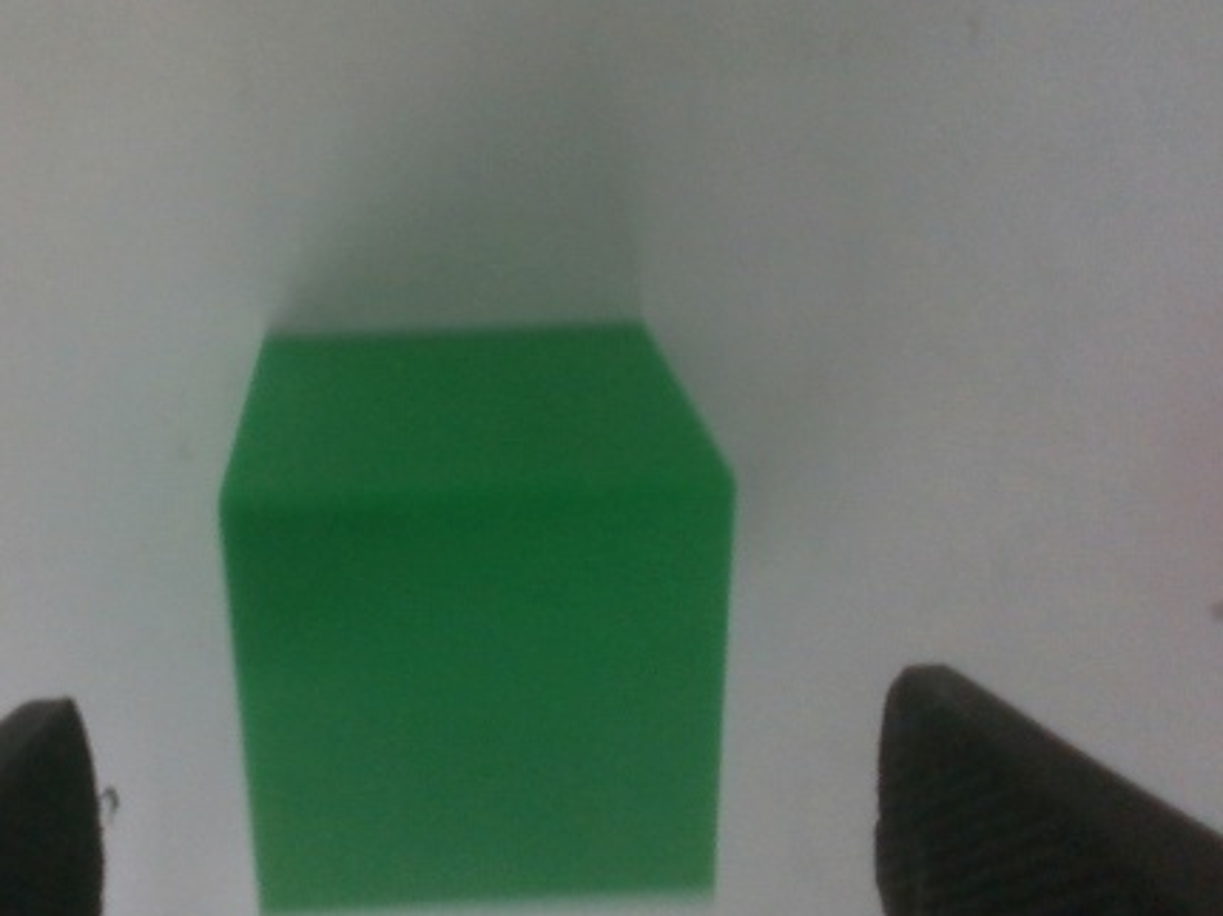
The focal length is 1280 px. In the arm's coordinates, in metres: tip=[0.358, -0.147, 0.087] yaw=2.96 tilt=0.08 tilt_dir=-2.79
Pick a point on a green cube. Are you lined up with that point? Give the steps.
Green cube: at (482, 621)
Where the gripper would land: (505, 752)
Offset right in the image ≈ -0.002 m
Offset up in the image ≈ 0.014 m
Image right, in the arm's axes = (cos(yaw), sin(yaw)) = (cos(2.96), sin(2.96)) = (-0.984, 0.181)
Image up, in the arm's axes = (-sin(yaw), cos(yaw)) = (-0.181, -0.984)
Move = offset right × image right + offset up × image up = -0.002 × (-0.984, 0.181) + 0.014 × (-0.181, -0.984) = (-0.001, -0.014) m
Target = tip + move = (0.358, -0.147) + (-0.001, -0.014) = (0.357, -0.161) m
Length of the move = √((-0.001)² + (-0.014)²) = 0.014 m
Lined up (within 0.02 m)? 0.014 < 0.02, so yes
